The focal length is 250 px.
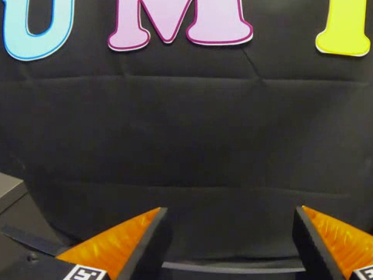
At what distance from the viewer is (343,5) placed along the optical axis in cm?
36.6

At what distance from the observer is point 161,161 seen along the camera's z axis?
0.62 meters

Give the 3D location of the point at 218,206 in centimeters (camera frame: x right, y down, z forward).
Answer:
(8.2, 21.2, 66.0)

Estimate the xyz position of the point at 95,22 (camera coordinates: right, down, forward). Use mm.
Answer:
(-230, -303, 494)

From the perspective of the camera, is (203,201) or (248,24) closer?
(248,24)

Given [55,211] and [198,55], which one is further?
[55,211]

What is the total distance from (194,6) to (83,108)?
1.286 feet

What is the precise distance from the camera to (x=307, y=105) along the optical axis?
1.605ft

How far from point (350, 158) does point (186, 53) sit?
19.47 inches

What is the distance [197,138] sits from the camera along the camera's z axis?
22.72 inches

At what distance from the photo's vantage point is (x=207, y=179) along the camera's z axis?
625 millimetres

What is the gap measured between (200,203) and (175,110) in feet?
0.99

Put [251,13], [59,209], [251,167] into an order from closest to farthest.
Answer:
[251,13]
[251,167]
[59,209]

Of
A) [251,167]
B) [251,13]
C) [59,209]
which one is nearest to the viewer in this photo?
[251,13]

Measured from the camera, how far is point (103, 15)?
0.48 meters

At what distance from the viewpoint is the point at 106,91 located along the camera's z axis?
0.57 meters

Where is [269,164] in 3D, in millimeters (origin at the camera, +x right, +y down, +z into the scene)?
(197, 73, 574)

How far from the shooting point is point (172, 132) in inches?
22.95

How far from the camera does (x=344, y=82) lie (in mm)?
447

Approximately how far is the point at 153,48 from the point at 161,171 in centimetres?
34.6

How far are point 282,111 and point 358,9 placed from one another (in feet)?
1.06

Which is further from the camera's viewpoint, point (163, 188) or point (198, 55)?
point (163, 188)

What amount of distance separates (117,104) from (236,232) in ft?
1.76
